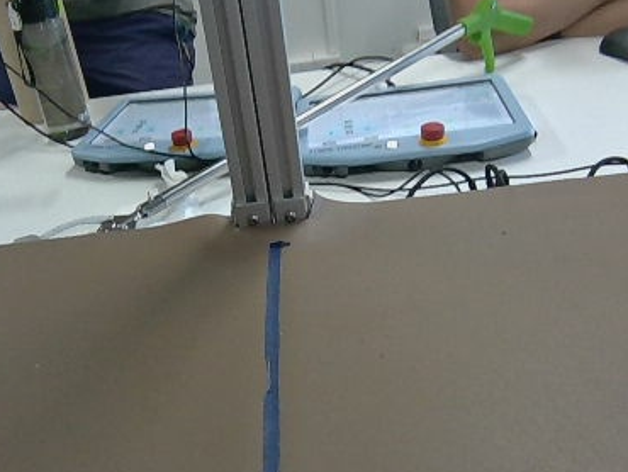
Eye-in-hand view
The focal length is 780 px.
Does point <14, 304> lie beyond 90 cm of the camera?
no

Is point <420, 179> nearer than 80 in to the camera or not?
yes

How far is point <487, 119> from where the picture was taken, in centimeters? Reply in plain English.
The distance between the lens and point <487, 119> is 102.3 cm.

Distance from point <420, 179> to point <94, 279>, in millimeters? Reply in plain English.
From point <94, 279> to point <420, 179> it is 441 mm.

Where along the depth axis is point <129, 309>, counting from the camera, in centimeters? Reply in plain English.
In camera coordinates, point <129, 309> has a depth of 60.6 cm.

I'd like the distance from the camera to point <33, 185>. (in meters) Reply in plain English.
From the viewpoint of this photo, point <33, 185> is 1.077 m away.

